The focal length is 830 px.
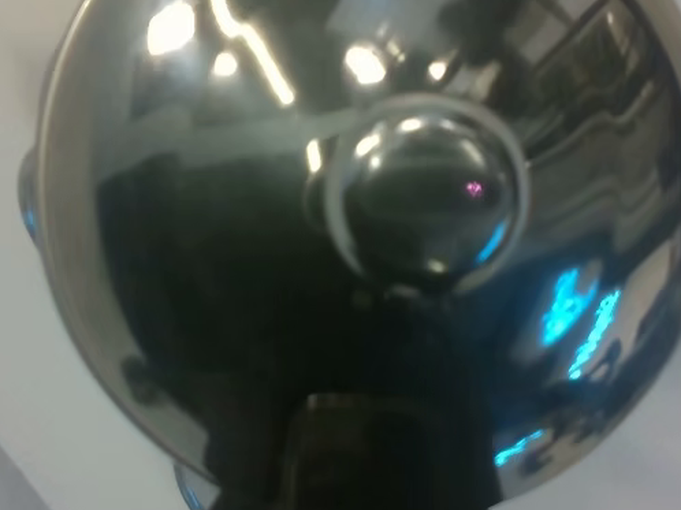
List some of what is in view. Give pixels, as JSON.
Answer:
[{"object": "stainless steel teapot", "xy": [399, 201]}]

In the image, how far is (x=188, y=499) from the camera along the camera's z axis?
34.1 centimetres

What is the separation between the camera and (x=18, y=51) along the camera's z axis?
24.9 cm

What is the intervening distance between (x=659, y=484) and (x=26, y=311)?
231 millimetres

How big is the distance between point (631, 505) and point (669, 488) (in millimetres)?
15

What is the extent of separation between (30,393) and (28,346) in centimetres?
2.6

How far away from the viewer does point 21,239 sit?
0.30 m

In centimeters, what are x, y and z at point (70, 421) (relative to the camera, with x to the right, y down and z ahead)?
(-11.3, 7.0, 34.7)

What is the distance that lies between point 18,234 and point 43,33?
8.8 cm

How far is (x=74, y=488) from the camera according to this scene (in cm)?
37.3

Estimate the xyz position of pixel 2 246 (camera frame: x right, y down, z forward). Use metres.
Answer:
(-0.125, -0.003, 0.306)

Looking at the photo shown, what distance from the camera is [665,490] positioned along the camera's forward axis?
24.3 cm

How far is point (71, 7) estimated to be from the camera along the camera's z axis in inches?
9.01

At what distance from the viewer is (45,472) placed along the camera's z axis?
0.37m

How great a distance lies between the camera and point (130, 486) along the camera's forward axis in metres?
0.36
